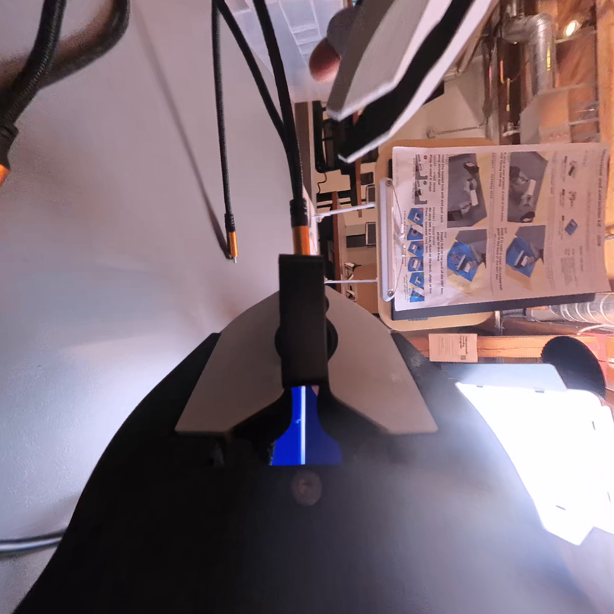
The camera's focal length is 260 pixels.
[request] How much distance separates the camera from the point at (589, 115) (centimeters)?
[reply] 267.4 cm
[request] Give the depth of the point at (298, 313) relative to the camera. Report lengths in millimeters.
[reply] 71 mm
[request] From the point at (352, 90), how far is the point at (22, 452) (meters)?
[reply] 0.159 m
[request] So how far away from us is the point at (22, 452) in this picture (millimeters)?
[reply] 83 mm
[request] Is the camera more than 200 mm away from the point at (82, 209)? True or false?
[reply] false
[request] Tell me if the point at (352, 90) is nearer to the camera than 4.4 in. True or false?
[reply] true
